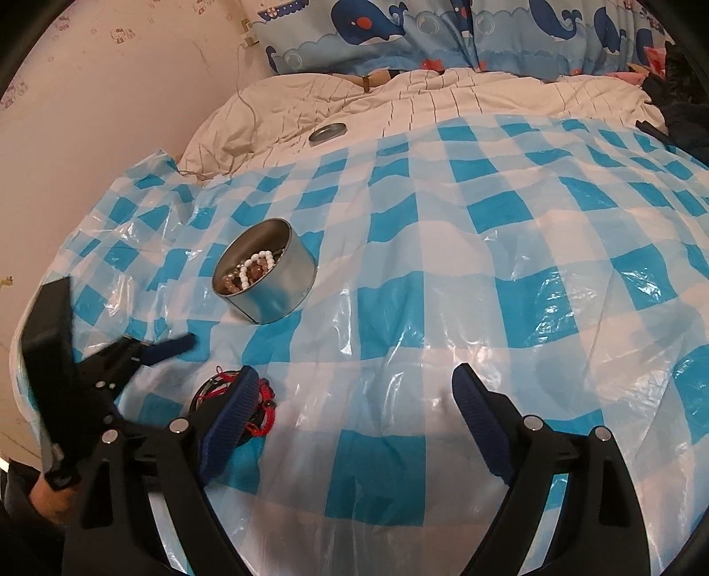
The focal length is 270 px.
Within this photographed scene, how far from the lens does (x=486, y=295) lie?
172mm

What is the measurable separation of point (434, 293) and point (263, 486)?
16.7cm

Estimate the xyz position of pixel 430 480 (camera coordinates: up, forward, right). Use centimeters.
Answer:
(-9.0, 10.9, 3.6)

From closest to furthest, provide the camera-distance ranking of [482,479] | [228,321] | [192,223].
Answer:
[482,479]
[228,321]
[192,223]

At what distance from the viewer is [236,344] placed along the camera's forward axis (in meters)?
0.23

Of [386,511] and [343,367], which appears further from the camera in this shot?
[343,367]

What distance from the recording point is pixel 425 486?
0.11 m

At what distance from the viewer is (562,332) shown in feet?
0.46

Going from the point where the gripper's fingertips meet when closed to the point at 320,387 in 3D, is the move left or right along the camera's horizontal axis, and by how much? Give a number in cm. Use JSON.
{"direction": "left", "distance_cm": 2.5}

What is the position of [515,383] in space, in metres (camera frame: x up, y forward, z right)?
(-0.051, 0.137, 0.095)

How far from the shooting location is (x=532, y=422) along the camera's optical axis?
0.07 meters

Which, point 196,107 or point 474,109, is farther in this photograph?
point 196,107

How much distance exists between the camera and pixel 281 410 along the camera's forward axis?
172 mm

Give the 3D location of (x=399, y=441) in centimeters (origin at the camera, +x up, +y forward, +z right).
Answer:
(-7.8, 13.2, 2.3)

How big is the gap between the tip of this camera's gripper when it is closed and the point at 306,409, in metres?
0.06

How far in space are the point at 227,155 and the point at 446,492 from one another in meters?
0.85

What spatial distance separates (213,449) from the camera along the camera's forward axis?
65mm

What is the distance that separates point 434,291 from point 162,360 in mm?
223

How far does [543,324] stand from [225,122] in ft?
2.97

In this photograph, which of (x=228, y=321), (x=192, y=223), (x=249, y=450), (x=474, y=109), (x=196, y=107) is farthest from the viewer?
(x=196, y=107)

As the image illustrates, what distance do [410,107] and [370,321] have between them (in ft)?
1.98

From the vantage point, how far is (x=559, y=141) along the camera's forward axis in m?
0.26

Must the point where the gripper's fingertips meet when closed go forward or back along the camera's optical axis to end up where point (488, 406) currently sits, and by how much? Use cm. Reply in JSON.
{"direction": "back", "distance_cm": 5.1}

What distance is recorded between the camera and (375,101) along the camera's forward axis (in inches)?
24.32

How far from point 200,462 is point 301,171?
19.14 inches

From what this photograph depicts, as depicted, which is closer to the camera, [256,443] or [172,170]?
[256,443]

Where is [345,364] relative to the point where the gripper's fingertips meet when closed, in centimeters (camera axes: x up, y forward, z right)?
(-1.0, 5.5, -0.8)
